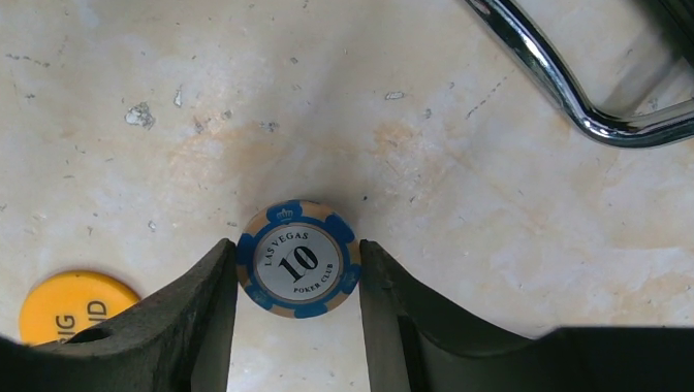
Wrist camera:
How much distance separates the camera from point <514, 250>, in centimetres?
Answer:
17.1 cm
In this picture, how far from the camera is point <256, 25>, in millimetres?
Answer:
139 mm
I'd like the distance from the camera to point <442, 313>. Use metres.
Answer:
0.087 m
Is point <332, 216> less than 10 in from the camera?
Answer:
Yes
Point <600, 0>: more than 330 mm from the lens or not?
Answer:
No
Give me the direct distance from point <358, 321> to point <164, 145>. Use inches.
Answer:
3.8 in
